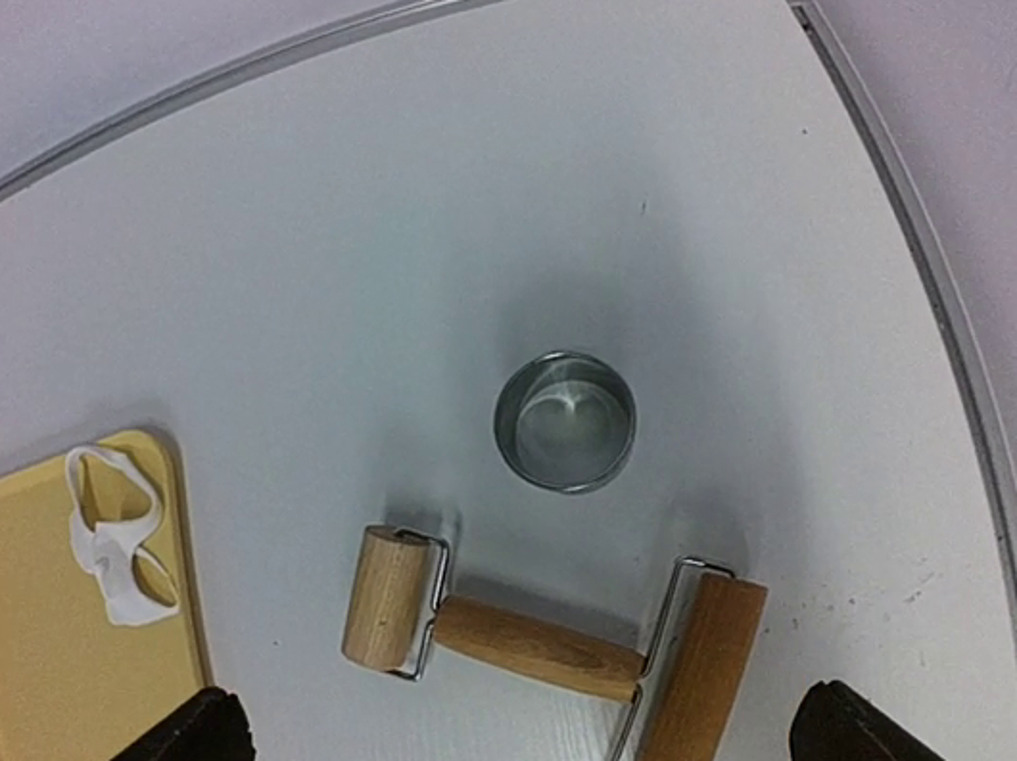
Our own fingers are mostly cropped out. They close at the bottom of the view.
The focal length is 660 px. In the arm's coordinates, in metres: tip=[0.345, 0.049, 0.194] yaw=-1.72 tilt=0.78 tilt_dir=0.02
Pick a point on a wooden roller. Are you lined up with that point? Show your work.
Wooden roller: pixel (551, 648)
Where the gripper would land if it went straight down: (600, 645)
Error right in the picture ~ -0.020 m
Error up in the picture ~ -0.001 m
Picture right, in the arm's axes = (cos(yaw), sin(yaw)) = (cos(-1.72), sin(-1.72)) = (-0.149, -0.989)
Picture up, in the arm's axes = (-sin(yaw), cos(yaw)) = (0.989, -0.149)
Move = error right * picture right + error up * picture up = -0.020 * (-0.149, -0.989) + (-0.001) * (0.989, -0.149) = (0.002, 0.020) m
Goal = tip + move = (0.345, 0.049) + (0.002, 0.020) = (0.347, 0.069) m
Length of the move = sqrt(0.002**2 + 0.020**2) = 0.02010 m
Lined up (within 0.02 m)? 0.02010 >= 0.02, so no
